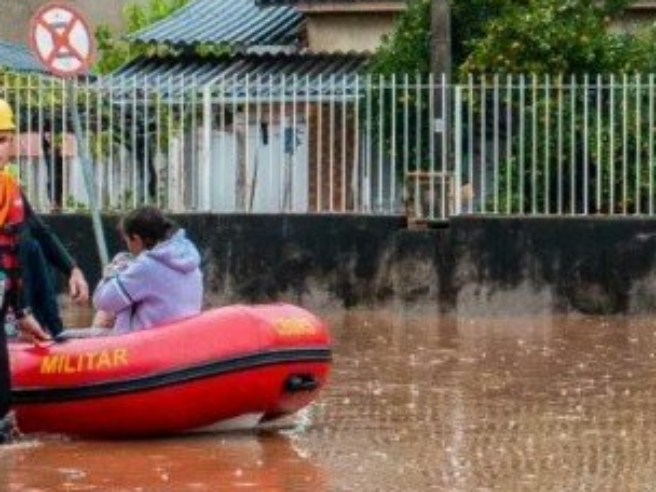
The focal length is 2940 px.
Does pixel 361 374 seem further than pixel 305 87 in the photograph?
No

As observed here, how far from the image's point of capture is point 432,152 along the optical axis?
28151 mm

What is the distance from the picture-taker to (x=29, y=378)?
51.9ft

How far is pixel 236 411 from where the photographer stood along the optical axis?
1600 centimetres

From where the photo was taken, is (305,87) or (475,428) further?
(305,87)

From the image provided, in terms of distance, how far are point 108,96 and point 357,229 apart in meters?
2.98

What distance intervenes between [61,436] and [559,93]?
12.5m

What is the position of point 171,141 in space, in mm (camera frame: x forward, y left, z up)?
(29171, 1552, 1038)

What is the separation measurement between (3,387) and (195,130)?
14093 mm

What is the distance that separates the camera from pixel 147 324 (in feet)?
53.8

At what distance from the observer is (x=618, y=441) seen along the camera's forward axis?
15.9 m

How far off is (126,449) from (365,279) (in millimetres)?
12956

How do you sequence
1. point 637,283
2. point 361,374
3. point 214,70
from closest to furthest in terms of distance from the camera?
point 361,374
point 637,283
point 214,70

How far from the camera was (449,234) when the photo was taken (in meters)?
28.0

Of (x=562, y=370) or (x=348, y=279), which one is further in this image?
(x=348, y=279)

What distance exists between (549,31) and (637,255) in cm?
296

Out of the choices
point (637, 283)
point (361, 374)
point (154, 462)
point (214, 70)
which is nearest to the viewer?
point (154, 462)

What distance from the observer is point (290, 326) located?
627 inches

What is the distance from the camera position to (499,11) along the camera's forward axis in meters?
30.8

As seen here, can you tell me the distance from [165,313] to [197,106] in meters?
12.7

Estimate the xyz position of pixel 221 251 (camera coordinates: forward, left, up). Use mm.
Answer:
(28750, 1044, -53)

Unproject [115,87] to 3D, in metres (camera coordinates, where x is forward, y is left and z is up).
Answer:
(29.22, 2.11, 1.58)

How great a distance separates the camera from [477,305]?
91.4 ft
